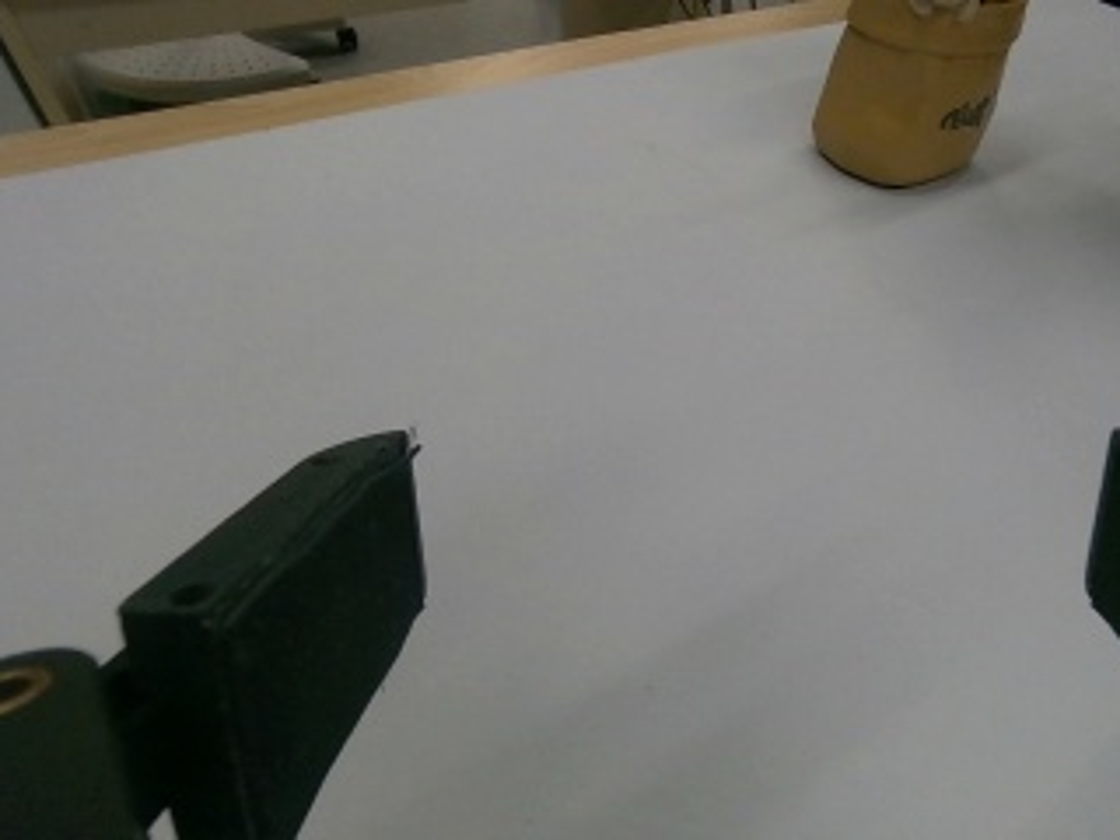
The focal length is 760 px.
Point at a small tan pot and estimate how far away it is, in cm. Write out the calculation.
Position in the image: (908, 96)
Edges: (839, 55), (991, 106)
Size in pixels = √((991 - 839)² + (106 - 55)²) = 160 px
True size ≈ 7.2 cm
Depth = focal length × true size / size in pixels = 760 × 7.2 / 160 = 34.2 cm
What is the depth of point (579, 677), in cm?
17.5
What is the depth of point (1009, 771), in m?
0.165
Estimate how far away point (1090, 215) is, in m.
0.344
